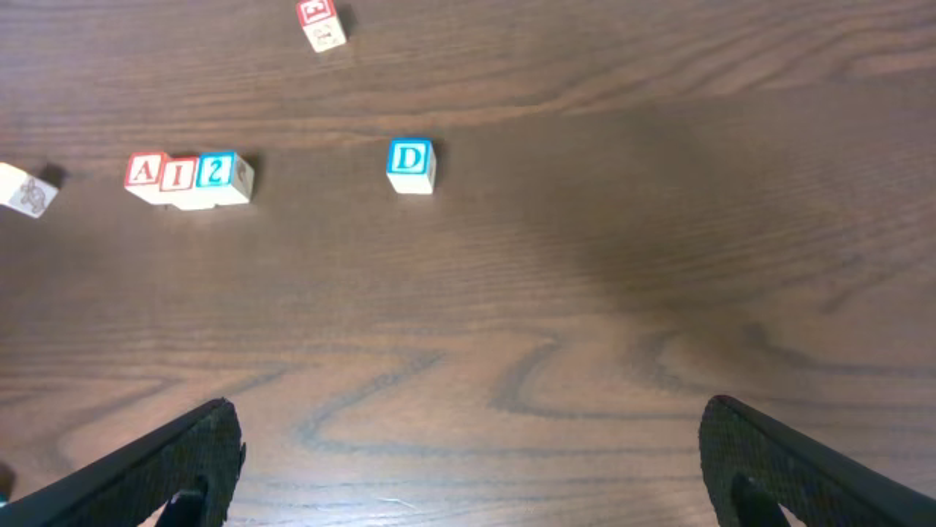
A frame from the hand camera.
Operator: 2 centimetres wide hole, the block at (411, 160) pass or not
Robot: Nope.
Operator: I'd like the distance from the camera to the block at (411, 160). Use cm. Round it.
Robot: About 35 centimetres.
